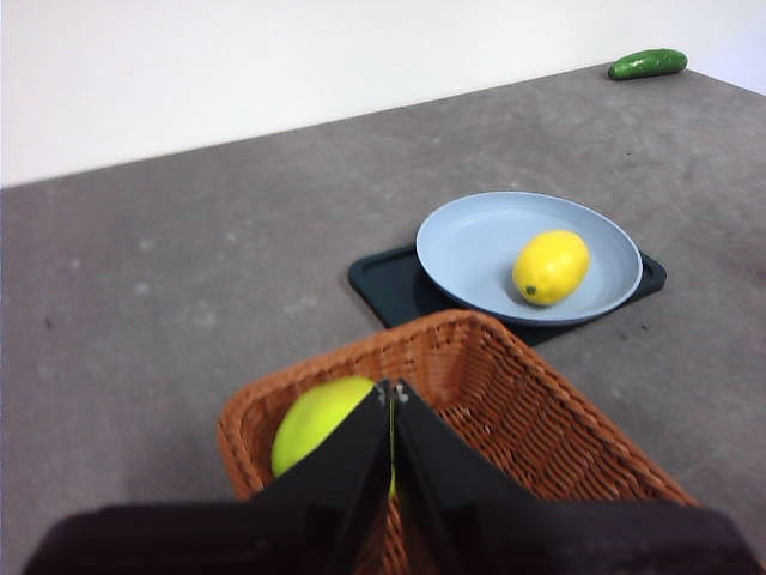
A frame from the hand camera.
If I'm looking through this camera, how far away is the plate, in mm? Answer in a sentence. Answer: The camera sees the plate at a depth of 553mm.
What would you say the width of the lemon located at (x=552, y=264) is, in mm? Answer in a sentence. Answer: The lemon located at (x=552, y=264) is roughly 74mm across.
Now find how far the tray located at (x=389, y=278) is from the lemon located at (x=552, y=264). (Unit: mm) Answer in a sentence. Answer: The lemon located at (x=552, y=264) and the tray located at (x=389, y=278) are 148mm apart.
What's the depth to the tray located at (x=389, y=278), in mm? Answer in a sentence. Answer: The camera depth at the tray located at (x=389, y=278) is 510mm.
